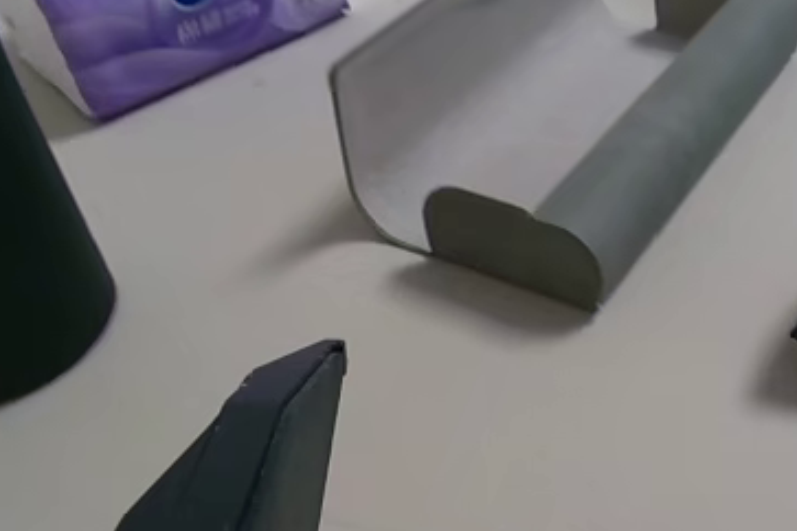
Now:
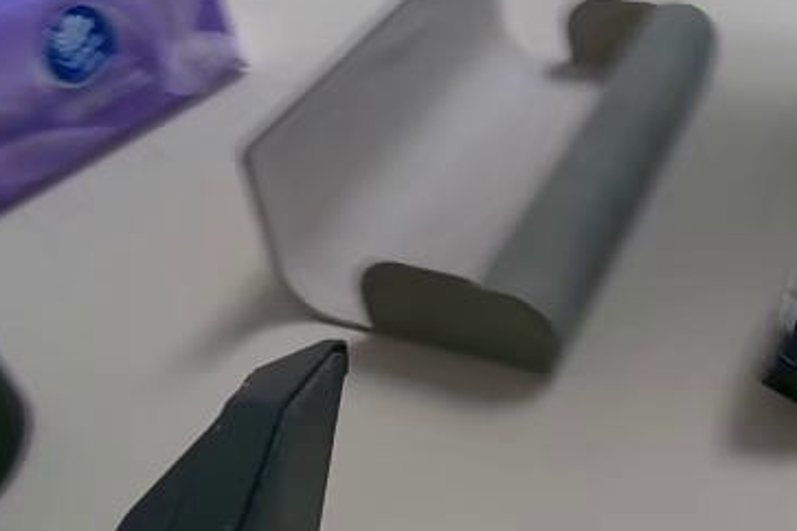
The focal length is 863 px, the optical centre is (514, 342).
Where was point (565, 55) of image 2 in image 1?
[651, 21]
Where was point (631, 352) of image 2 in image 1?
[675, 300]
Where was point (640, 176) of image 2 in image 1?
[706, 138]
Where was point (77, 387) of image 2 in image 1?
[161, 278]
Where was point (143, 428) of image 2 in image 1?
[215, 320]
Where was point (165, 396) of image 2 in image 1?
[238, 294]
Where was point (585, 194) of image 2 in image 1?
[649, 146]
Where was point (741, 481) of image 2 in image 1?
[761, 427]
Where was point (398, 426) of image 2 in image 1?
[446, 343]
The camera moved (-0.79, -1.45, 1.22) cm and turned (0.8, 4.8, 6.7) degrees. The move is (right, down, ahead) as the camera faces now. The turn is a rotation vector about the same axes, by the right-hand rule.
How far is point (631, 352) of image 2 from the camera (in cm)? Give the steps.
In image 1: (675, 300)
Lens distortion: small
Without the rotation = (675, 300) rotated by (-0.8, -4.8, -6.7) degrees = (596, 298)
Disparity in y = 298 - 352 = -54 px
Pixels from centre = 298 - 342 = -44 px
Depth = (focal length × move down - pixels from centre × move ahead) / disparity = (863 × (-1.45) - (-44) × 1.22) / (-54) = (-1251.35 - (-53.68)) / (-54) = -1197.67 / (-54) = 22.2 cm
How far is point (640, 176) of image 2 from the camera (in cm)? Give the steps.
In image 1: (706, 138)
Lens distortion: small
Without the rotation = (706, 138) rotated by (-0.8, -4.8, -6.7) degrees = (607, 137)
Disparity in y = 137 - 176 = -39 px
Pixels from centre = 137 - 342 = -205 px
Depth = (focal length × move down - pixels from centre × move ahead) / disparity = (863 × (-1.45) - (-205) × 1.22) / (-39) = (-1251.35 - (-250.1)) / (-39) = -1001.25 / (-39) = 25.7 cm
